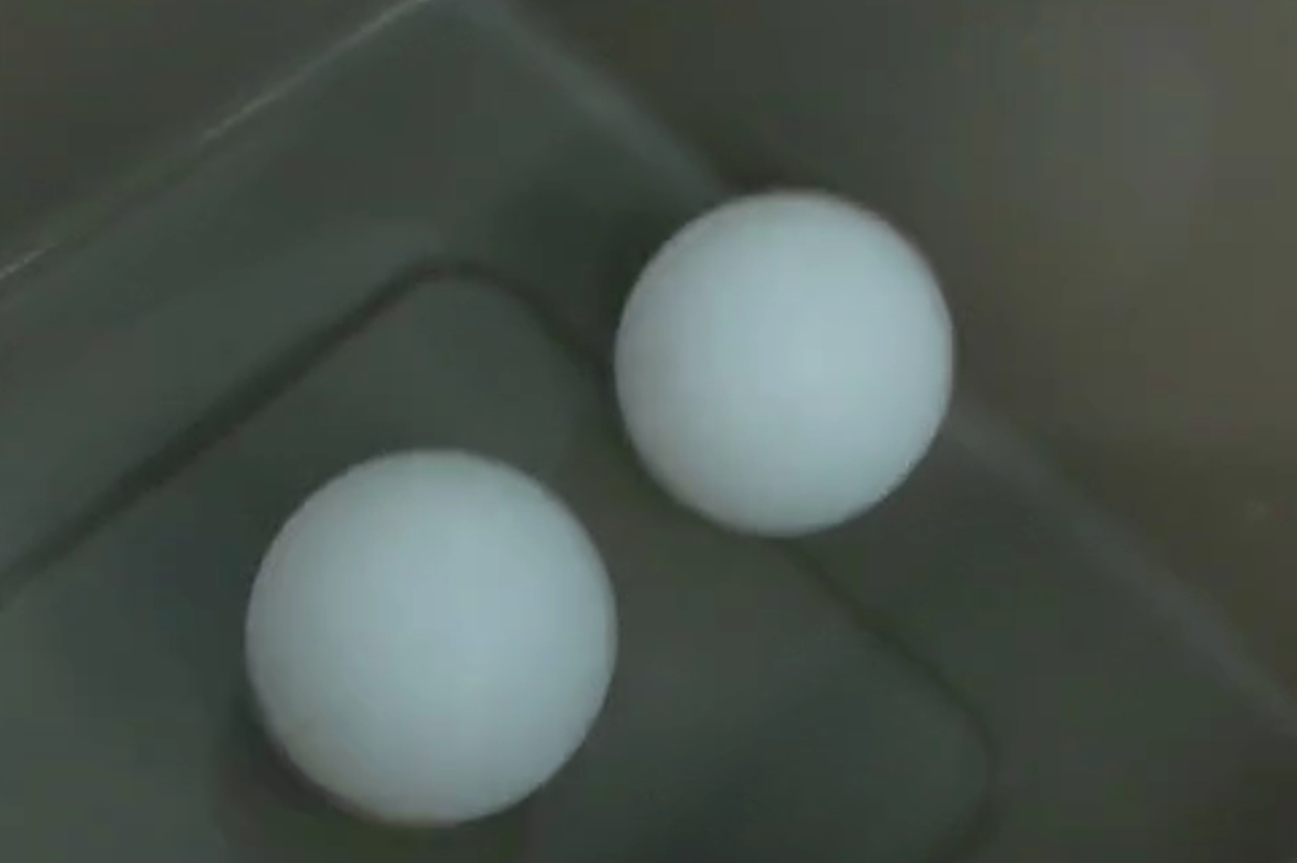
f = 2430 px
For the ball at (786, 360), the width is 1.6 in.
